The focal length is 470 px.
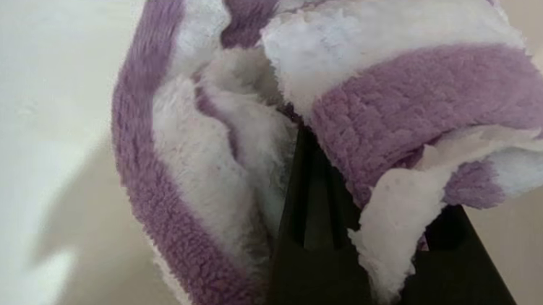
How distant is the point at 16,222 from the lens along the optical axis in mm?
254

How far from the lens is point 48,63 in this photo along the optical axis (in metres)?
0.256

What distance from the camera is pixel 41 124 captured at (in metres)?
0.257

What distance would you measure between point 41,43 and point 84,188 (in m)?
0.079

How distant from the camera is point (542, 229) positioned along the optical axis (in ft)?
0.818

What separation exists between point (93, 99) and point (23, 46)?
4.4 cm

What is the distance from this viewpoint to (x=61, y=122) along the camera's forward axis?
0.848 feet

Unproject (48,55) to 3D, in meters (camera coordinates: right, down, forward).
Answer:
(-0.116, -0.051, 0.255)

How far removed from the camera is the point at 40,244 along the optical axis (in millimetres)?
258

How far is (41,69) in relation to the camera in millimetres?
256

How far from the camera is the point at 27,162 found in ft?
0.836

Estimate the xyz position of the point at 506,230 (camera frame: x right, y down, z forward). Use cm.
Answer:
(13.2, 4.4, 25.3)

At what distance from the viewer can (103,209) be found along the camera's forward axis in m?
0.259

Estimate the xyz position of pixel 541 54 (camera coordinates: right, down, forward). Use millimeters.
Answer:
(149, -54, 243)
